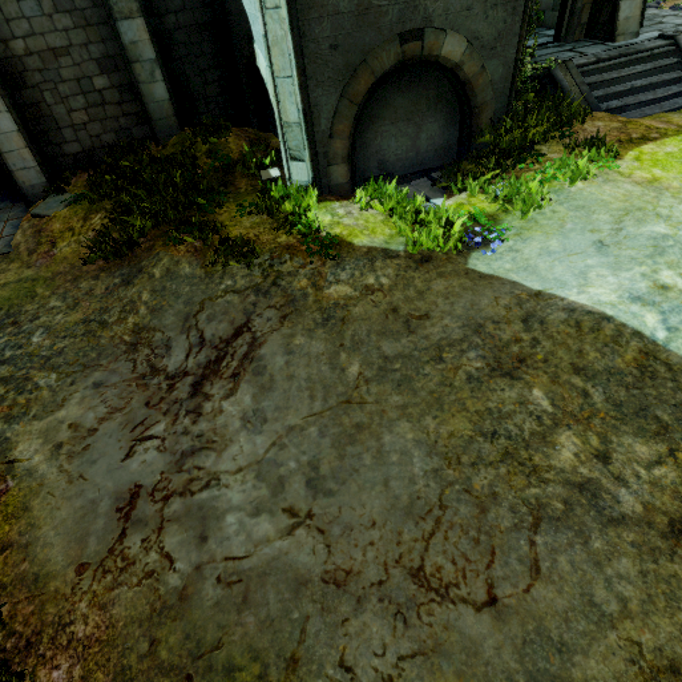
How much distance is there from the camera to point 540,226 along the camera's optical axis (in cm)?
684

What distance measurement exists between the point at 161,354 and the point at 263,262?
205 centimetres

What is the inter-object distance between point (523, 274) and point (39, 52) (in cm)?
1091

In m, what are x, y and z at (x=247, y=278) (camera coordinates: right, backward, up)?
(-1.43, -6.48, 0.97)

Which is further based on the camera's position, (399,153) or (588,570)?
(399,153)

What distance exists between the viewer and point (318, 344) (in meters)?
5.67

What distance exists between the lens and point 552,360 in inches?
199

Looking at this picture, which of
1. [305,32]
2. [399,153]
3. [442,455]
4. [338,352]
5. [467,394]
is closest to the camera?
[442,455]

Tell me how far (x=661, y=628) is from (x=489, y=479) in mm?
1520

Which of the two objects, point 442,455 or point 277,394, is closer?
point 442,455

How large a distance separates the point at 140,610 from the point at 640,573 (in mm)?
4104

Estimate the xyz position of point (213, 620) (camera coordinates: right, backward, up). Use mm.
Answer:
(-1044, -3563, -2270)

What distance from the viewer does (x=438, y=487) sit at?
4.18m

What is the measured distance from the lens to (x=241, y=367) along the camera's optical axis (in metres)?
5.53

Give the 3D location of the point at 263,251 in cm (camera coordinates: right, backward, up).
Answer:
(-125, -681, 145)

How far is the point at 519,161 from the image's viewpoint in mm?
8173

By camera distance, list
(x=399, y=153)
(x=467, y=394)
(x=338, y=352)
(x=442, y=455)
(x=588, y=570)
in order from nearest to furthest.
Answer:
(x=588, y=570) → (x=442, y=455) → (x=467, y=394) → (x=338, y=352) → (x=399, y=153)

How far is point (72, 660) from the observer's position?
3452mm

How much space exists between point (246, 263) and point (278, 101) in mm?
2916

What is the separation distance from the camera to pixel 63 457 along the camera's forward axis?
189 inches

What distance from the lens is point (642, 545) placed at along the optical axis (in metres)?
3.68

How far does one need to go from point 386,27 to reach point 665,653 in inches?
325

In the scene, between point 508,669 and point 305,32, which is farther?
point 305,32
